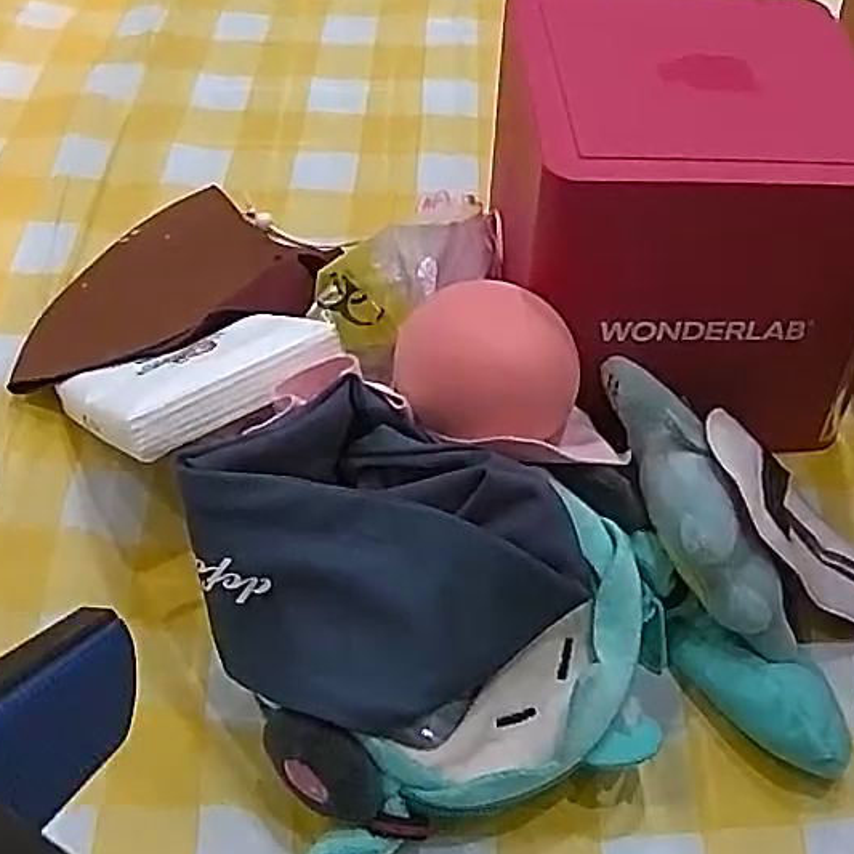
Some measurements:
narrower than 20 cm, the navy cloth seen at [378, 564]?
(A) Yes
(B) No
A
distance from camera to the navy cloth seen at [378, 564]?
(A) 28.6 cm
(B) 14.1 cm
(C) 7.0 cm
A
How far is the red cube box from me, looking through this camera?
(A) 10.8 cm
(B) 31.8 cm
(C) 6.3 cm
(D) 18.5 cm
B
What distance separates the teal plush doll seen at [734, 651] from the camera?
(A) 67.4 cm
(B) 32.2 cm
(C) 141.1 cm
B
